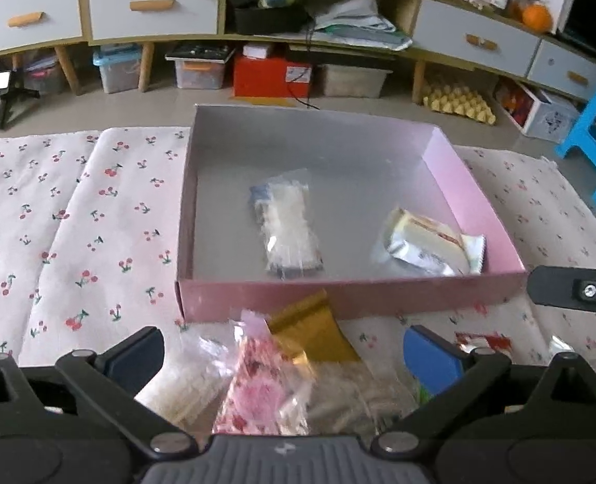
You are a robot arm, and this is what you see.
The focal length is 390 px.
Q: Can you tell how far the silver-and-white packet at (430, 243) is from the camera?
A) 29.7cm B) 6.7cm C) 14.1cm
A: A) 29.7cm
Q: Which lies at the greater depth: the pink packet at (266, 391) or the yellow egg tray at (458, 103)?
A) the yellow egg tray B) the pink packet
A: A) the yellow egg tray
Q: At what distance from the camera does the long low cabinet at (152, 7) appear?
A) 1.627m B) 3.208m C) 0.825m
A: C) 0.825m
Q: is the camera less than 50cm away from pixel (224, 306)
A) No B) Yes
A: B) Yes
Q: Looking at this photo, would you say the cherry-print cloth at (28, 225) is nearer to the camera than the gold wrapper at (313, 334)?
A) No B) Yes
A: A) No
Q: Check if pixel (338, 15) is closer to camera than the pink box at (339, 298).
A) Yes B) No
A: B) No
